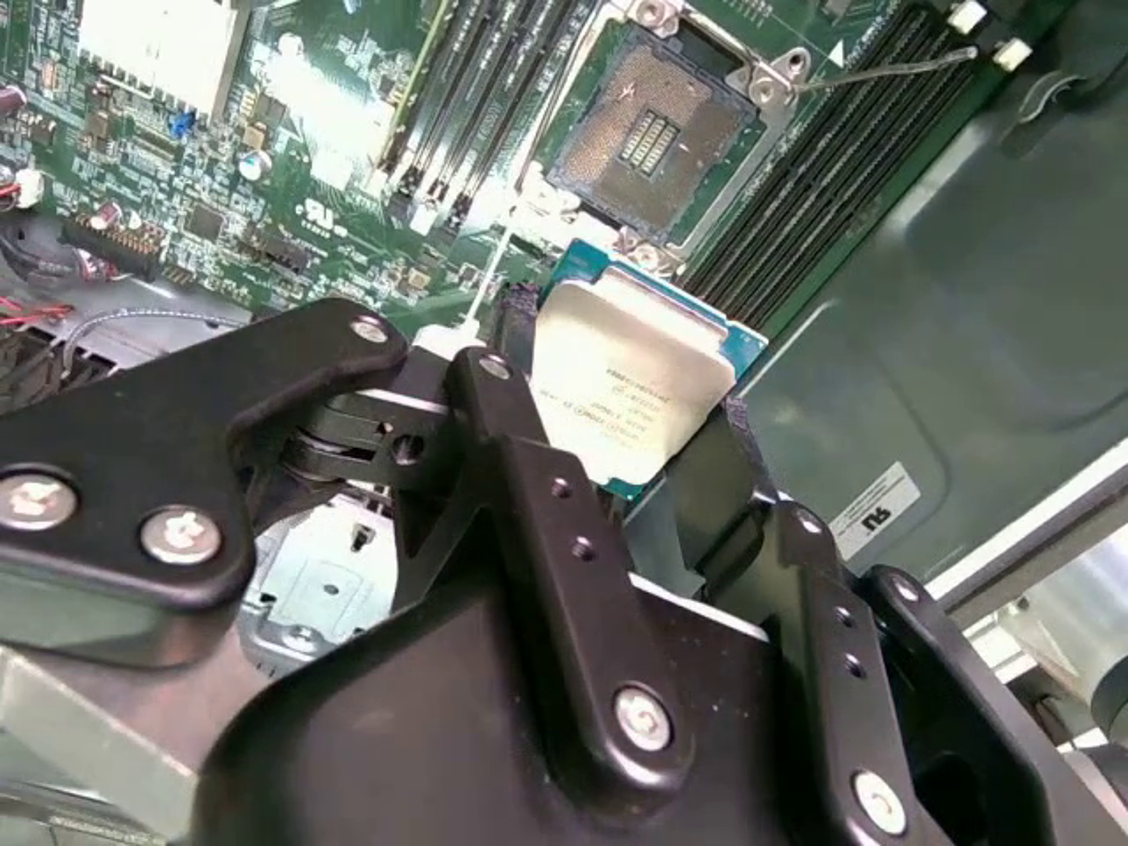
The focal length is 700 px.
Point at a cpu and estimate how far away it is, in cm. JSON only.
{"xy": [608, 374], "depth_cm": 14.8}
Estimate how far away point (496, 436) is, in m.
0.093
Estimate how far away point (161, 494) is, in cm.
6.5
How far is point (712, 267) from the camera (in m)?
0.273
